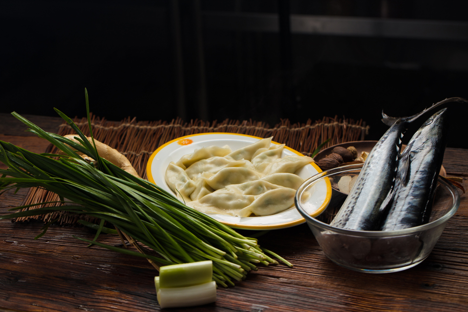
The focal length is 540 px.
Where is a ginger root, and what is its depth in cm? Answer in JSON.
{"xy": [106, 155], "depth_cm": 73.3}
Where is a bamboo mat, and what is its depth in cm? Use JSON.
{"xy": [164, 132], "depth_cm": 90.9}
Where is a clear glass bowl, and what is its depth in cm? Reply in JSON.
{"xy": [374, 241], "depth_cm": 54.6}
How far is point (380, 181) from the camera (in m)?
0.598
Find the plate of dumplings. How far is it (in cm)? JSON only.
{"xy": [238, 179], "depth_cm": 73.3}
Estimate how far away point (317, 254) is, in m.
0.619
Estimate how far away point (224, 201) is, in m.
0.685
